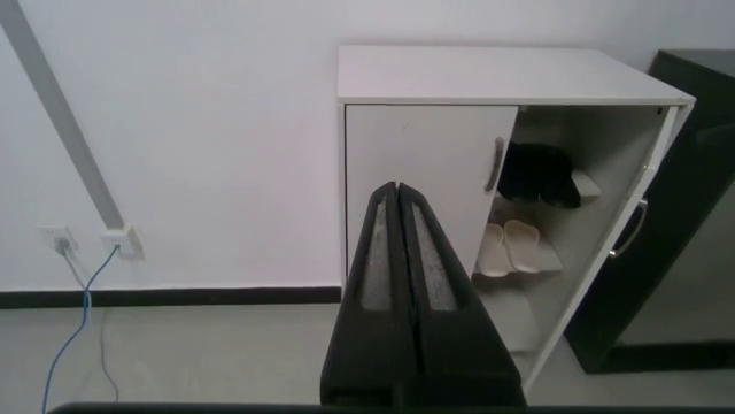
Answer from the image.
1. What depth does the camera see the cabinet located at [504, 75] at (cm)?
It's 53 cm away.
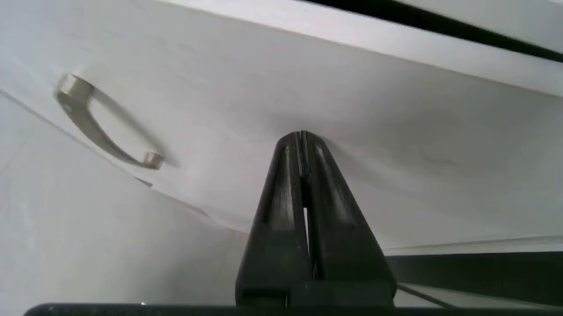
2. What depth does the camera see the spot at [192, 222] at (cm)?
It's 89 cm away.
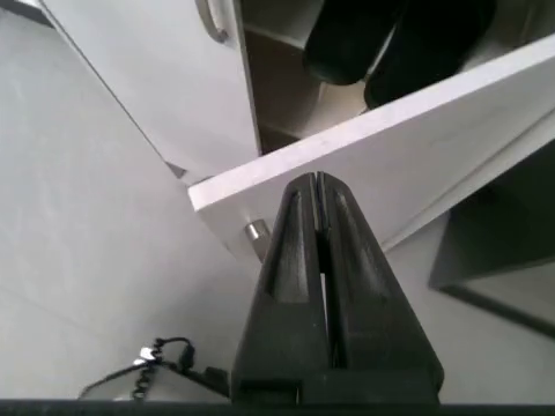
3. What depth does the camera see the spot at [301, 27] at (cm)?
It's 44 cm away.
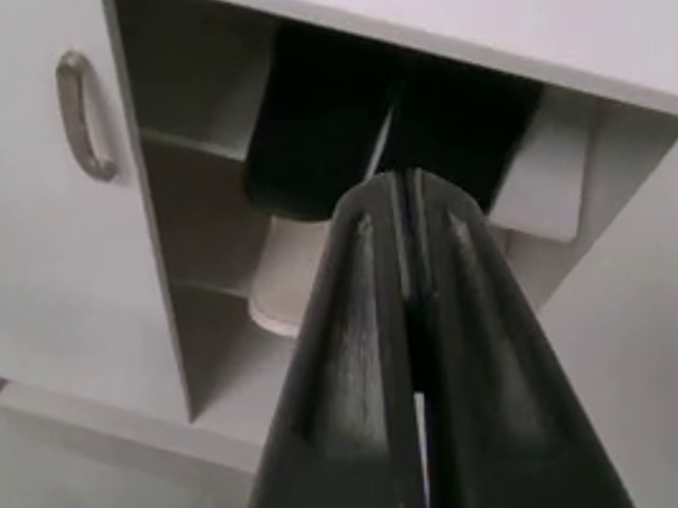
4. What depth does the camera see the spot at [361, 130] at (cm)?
It's 56 cm away.
